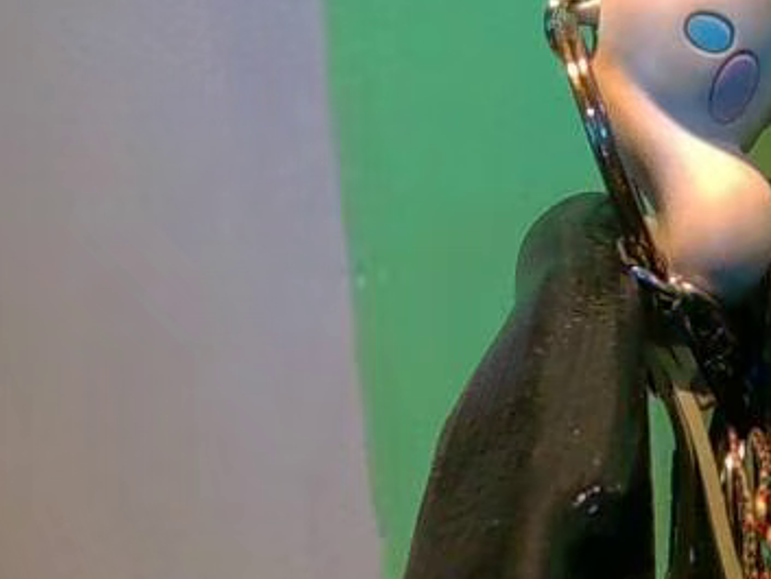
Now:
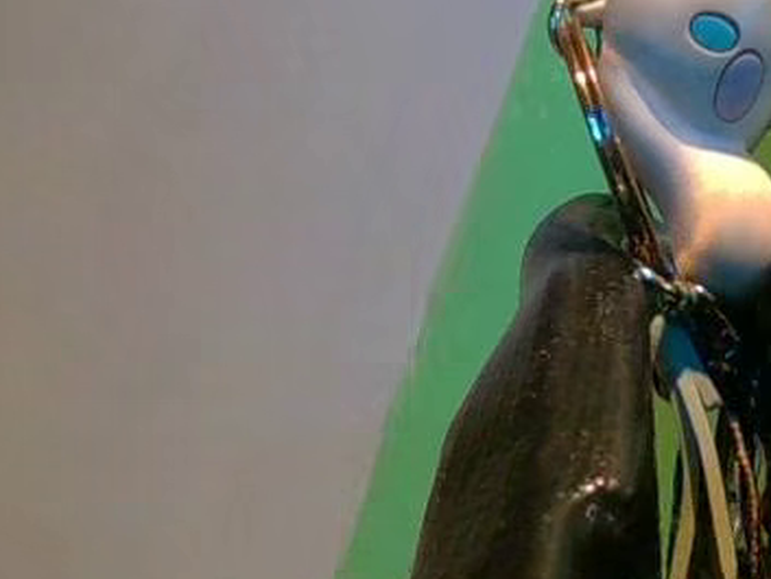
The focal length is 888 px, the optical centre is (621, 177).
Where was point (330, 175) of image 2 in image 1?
[234, 443]
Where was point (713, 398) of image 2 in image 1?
moved
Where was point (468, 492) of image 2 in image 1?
on the gripper
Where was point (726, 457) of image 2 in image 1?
moved
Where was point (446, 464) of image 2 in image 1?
on the gripper
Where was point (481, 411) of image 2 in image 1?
on the gripper
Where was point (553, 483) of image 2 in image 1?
on the gripper
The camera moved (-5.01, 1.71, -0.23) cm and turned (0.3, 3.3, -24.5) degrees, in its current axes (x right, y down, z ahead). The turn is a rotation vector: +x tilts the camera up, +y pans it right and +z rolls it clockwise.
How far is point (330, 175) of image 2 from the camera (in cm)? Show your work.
Match in image 1: (234, 443)
Lens distortion: small
Without the rotation = (234, 443) rotated by (-0.3, -3.3, 24.5) degrees = (93, 255)
Disparity in x = 93 − 330 = -237 px
Pixels from centre = 93 − 621 = -528 px
Depth = (focal length × move right − pixels from centre × move ahead) / disparity = (888 × (-5.01) − (-528) × (-0.23)) / (-237) = (-4448.88 − 121.44) / (-237) = -4570.32 / (-237) = 19.3 cm
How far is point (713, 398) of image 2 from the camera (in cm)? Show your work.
Match in image 1: it moved, so can't triangulate
Depth by eye ≈ 8.2 cm
